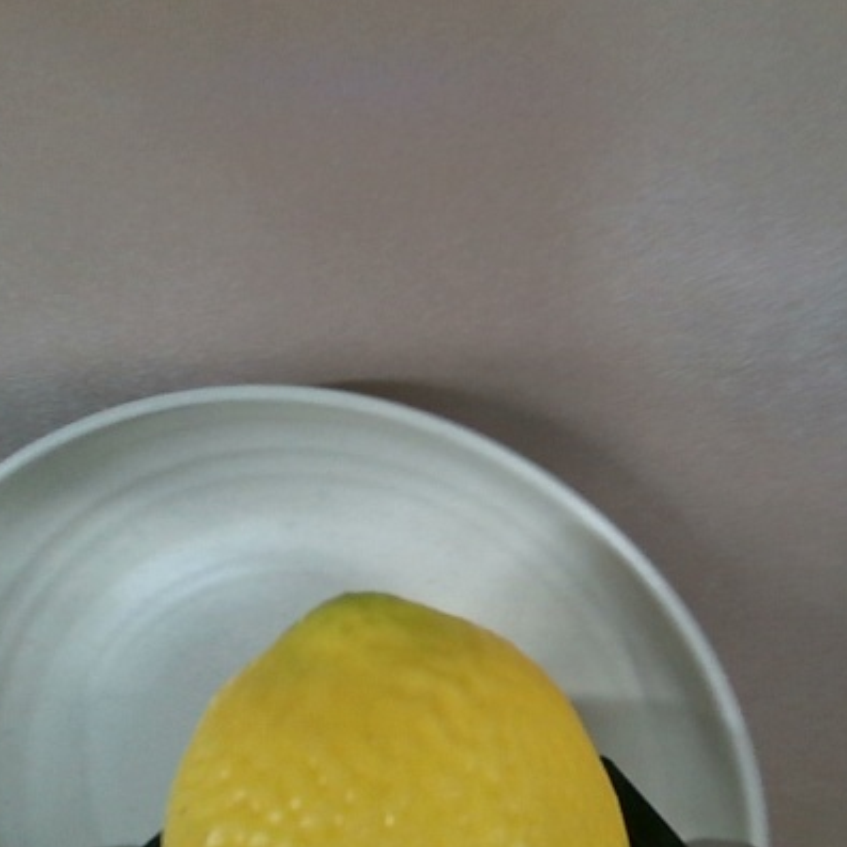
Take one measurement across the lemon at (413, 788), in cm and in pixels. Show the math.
Physical size ≈ 6.1 cm
Opposite edges: (171, 788), (611, 788)
Size in the image = 611 − 171 = 440 px
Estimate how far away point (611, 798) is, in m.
0.118
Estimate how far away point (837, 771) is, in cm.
17.3
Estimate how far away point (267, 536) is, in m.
0.168
